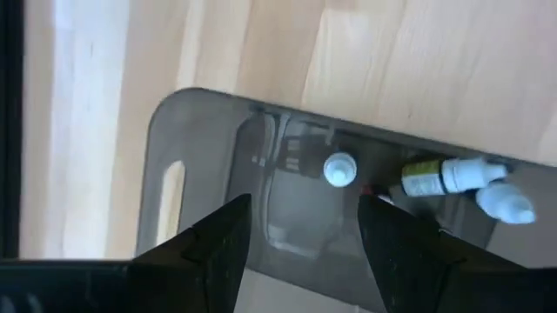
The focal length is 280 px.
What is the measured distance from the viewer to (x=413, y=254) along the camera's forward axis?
0.069 meters

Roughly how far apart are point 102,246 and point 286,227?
172 mm

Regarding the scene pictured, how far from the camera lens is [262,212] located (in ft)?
0.675

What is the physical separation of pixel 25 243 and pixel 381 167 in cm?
33.5

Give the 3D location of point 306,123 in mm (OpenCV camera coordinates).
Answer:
(17, -24, 187)

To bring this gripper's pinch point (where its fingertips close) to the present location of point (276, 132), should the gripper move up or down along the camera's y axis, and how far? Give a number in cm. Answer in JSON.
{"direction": "up", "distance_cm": 3.7}

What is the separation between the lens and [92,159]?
0.767ft

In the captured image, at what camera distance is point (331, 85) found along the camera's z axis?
0.179 m

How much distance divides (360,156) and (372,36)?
0.073 metres

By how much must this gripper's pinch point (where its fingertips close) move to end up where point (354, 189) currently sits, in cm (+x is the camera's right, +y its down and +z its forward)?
(3.9, 0.1, 7.7)

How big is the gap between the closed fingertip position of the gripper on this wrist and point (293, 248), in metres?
0.106

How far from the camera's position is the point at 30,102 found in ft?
0.781

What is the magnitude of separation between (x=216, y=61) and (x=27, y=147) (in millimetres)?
197

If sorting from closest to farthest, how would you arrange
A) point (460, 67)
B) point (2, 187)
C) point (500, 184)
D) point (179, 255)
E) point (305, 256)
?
point (179, 255) → point (500, 184) → point (460, 67) → point (305, 256) → point (2, 187)

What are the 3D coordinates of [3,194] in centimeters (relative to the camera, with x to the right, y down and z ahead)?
(-25.0, 3.1, 25.1)

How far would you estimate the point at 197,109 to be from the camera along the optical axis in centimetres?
20.4

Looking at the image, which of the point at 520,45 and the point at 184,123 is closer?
the point at 520,45

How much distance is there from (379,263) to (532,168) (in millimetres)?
137

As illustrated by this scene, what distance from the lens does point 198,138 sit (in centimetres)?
20.8

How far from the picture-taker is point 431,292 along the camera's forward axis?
6.3 centimetres

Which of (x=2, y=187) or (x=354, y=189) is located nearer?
(x=354, y=189)

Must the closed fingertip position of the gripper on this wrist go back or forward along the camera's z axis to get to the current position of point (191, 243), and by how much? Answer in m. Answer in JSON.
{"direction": "back", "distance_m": 0.043}

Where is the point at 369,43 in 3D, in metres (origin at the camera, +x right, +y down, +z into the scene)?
(0.053, -0.070, 0.169)

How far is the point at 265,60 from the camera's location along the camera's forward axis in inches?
7.31

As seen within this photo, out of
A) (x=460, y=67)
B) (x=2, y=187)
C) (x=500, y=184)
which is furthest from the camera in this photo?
(x=2, y=187)

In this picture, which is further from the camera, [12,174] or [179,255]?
[12,174]

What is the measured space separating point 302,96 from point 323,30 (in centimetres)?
4.2
